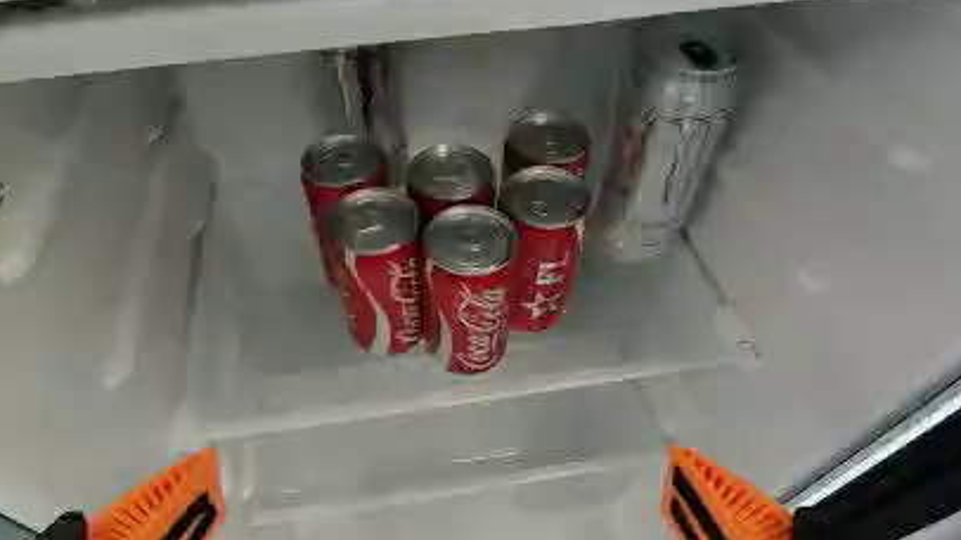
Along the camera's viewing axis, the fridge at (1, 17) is 17 cm out.
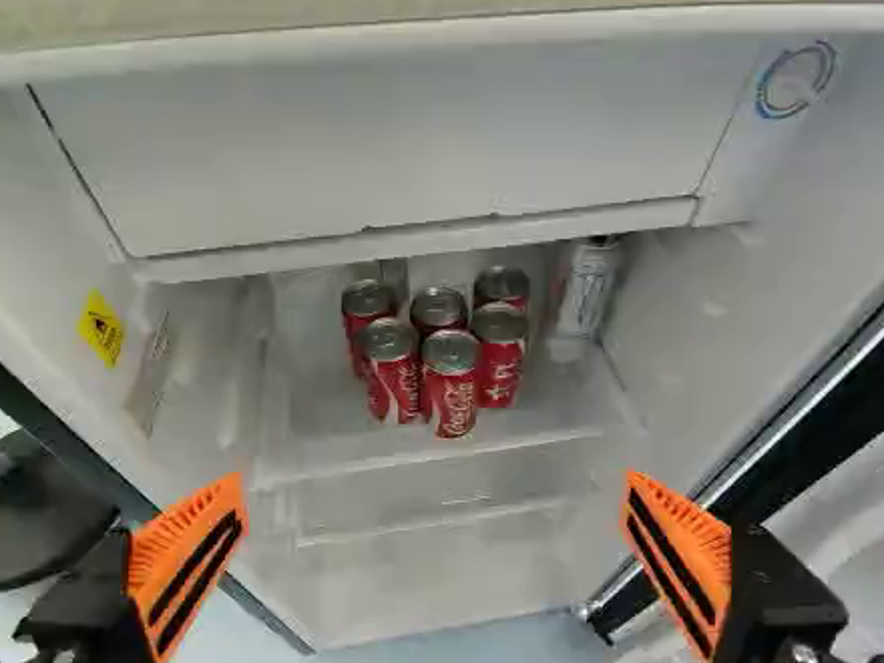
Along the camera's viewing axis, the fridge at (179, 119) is 20 cm out.
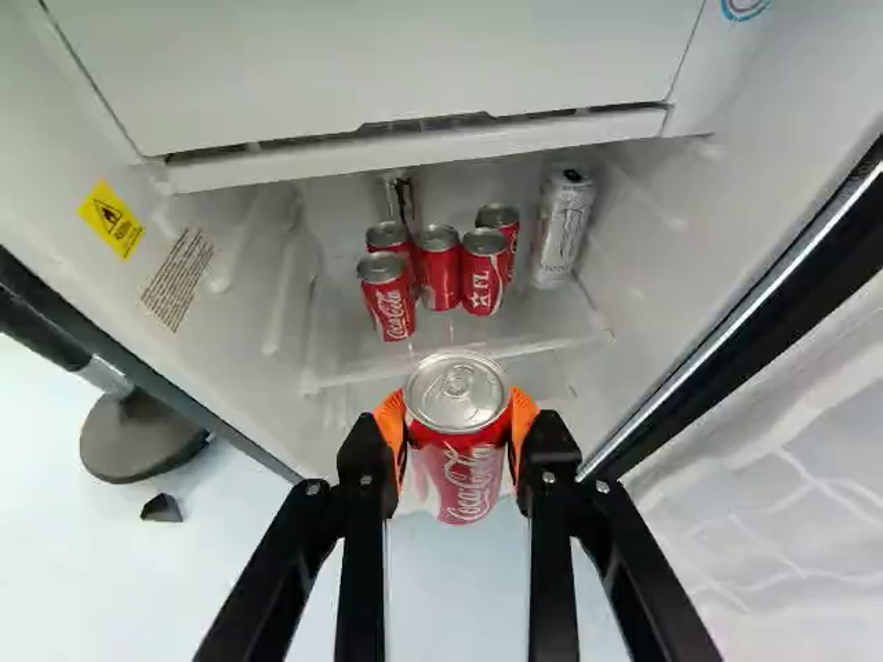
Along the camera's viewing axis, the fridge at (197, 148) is 19 cm out.
